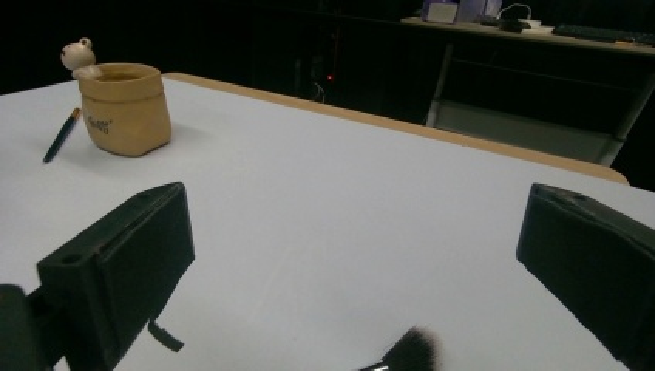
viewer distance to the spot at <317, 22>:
1.2 m
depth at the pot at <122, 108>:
0.3 m
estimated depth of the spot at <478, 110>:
1.6 m
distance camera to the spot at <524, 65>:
1.4 m
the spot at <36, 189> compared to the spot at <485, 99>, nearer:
The spot at <36, 189>
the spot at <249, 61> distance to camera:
1.4 m
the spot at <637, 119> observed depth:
1.3 m
